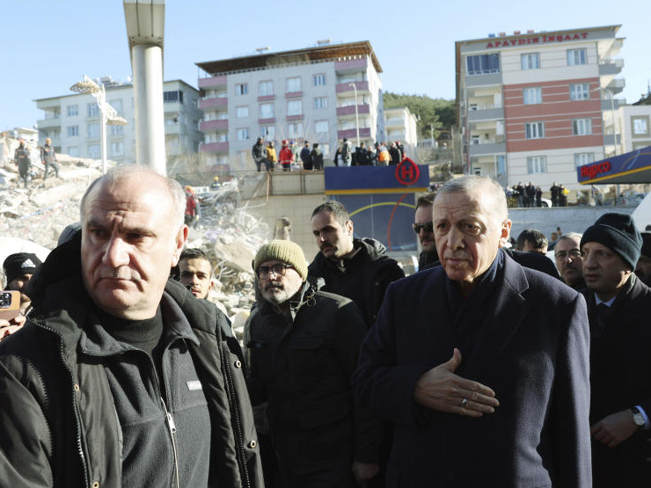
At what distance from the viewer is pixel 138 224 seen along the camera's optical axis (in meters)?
1.83

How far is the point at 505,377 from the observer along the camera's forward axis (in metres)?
2.41

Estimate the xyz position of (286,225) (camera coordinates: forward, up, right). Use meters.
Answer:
(11.91, 0.37, -0.80)

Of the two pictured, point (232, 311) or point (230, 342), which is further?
point (232, 311)

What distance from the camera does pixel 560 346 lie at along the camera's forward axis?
8.11 feet

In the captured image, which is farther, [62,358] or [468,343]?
[468,343]

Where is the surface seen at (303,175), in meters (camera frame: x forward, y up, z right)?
(26.17, 3.04, -1.00)

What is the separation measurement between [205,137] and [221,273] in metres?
63.2

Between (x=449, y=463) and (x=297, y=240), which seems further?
(x=297, y=240)

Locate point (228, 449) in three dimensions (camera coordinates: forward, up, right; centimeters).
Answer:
(202, -72, -34)

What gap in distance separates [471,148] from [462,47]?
992cm

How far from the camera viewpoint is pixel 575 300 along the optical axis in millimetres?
2535

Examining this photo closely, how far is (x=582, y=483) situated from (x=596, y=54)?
5945 cm

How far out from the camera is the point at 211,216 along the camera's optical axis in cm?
2655

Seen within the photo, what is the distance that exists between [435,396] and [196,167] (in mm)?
47466

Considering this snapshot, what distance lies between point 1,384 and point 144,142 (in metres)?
4.24

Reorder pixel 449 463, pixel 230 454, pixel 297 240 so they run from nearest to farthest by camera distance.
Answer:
pixel 230 454, pixel 449 463, pixel 297 240

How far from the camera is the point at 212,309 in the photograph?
223 centimetres

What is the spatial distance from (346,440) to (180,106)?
7548 centimetres

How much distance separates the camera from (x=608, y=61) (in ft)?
178

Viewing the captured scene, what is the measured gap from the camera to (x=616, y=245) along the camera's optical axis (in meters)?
3.53

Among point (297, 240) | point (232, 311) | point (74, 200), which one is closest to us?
point (232, 311)

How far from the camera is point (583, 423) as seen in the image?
2.46m
